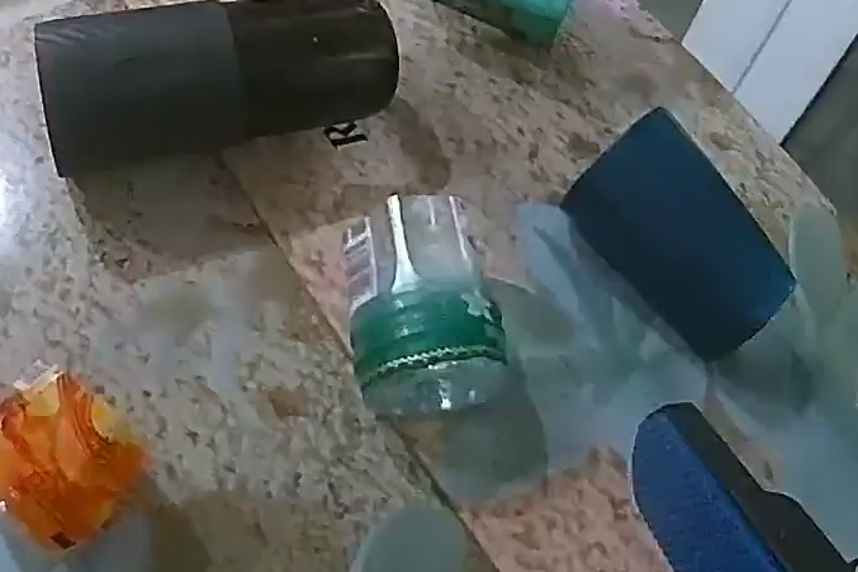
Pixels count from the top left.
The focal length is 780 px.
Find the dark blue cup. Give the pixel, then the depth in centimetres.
<677, 235>, 34 centimetres

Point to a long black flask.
<218, 79>

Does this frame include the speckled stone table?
Yes.

